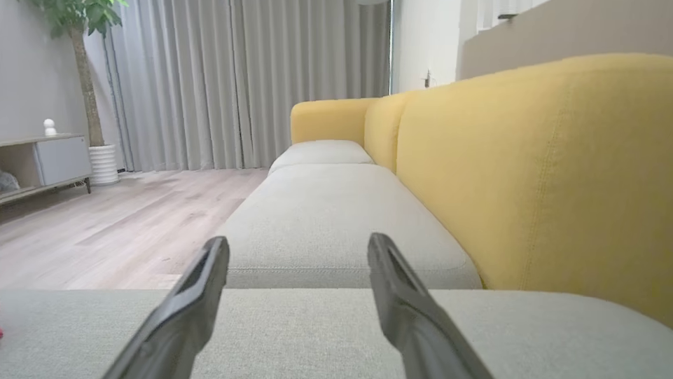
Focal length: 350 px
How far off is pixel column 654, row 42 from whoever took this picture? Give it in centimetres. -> 72.6 centimetres.
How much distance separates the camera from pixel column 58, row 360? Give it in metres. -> 0.287 metres.
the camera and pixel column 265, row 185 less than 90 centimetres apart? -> No.
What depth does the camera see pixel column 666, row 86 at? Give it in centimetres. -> 52.6 centimetres.
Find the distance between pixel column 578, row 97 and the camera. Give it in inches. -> 21.2 inches.
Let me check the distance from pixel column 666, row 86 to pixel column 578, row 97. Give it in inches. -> 4.5 inches.
